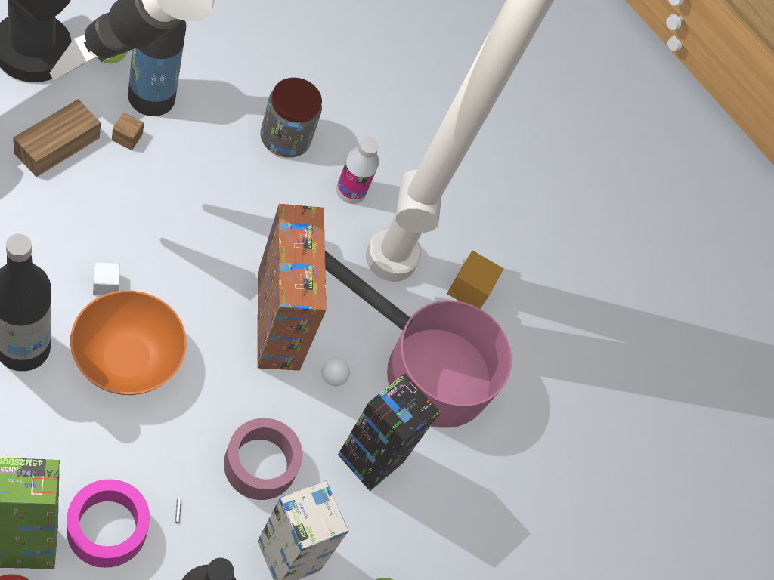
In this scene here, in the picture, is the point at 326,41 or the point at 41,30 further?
the point at 326,41

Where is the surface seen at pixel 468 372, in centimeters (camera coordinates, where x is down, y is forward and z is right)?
(12.7, 192.4, 12.5)

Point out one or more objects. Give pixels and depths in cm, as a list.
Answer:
- cube (106, 278): 181.8 cm

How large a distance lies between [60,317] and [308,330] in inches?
14.67

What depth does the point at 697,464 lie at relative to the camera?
1.950 m

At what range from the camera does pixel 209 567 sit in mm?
1395

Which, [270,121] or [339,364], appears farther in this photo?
[270,121]

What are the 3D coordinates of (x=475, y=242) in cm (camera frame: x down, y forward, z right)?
(-7.7, 204.2, 14.5)

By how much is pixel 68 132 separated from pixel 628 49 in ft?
3.419

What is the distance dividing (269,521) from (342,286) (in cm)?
44.3

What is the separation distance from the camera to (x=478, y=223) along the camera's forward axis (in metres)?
2.061

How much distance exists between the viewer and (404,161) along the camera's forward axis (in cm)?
208.3

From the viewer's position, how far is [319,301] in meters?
1.689

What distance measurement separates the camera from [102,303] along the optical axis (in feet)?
5.868

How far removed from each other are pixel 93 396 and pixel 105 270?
188mm

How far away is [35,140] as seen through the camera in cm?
188.6

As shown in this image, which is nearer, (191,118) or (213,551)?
(213,551)

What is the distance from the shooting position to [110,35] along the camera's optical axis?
4.948 ft
